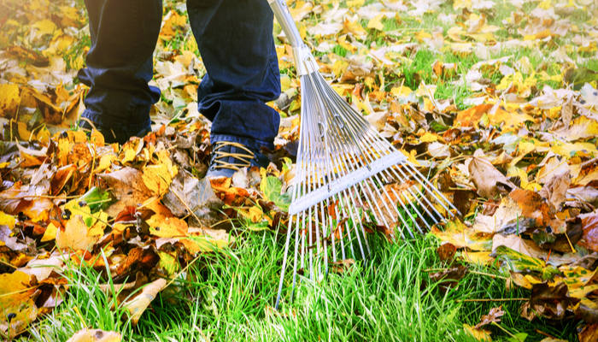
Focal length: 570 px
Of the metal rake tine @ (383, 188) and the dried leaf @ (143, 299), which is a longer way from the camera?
metal rake tine

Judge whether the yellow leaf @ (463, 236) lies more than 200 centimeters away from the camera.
Nope

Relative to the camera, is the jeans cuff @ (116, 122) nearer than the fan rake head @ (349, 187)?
Nope

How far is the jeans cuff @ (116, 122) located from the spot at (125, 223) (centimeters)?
59.8

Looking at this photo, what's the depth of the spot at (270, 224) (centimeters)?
120.7

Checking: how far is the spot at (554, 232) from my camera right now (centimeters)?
106.6

